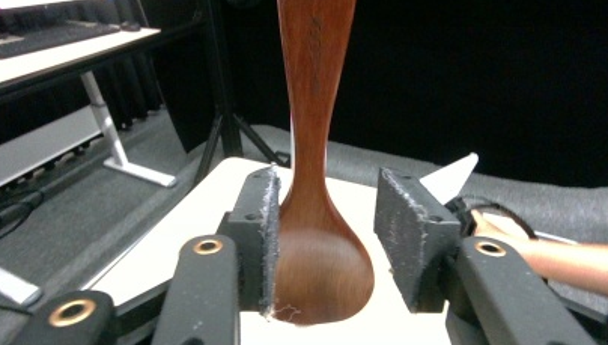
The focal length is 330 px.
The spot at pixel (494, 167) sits 1.52 meters from the camera.
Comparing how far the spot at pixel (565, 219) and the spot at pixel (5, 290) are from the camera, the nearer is the spot at pixel (5, 290).
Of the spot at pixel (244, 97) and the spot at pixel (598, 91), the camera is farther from the spot at pixel (244, 97).
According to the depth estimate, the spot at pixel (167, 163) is 1.95 meters from the camera.
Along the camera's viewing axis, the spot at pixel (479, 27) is 1.21 meters out.
